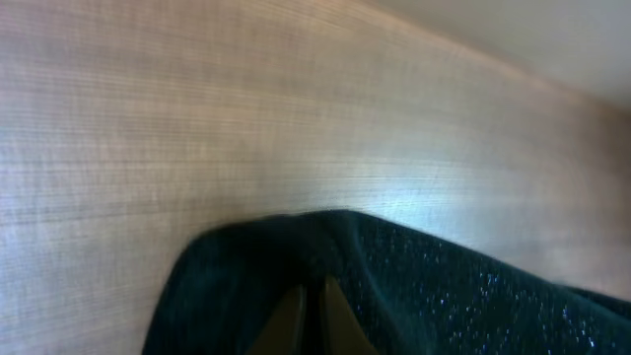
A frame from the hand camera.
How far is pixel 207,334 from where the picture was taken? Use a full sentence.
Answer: The scene depth at pixel 207,334 is 162 mm.
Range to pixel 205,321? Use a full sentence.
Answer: Pixel 205,321 has a depth from the camera of 162 mm.
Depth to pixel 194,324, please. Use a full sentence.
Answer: In this image, the depth of pixel 194,324 is roughly 160 mm.
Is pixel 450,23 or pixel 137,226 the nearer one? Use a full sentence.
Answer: Of pixel 450,23 and pixel 137,226, the camera is closer to pixel 137,226.
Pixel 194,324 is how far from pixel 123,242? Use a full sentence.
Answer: distance from pixel 123,242 to pixel 194,324 is roughly 54 mm
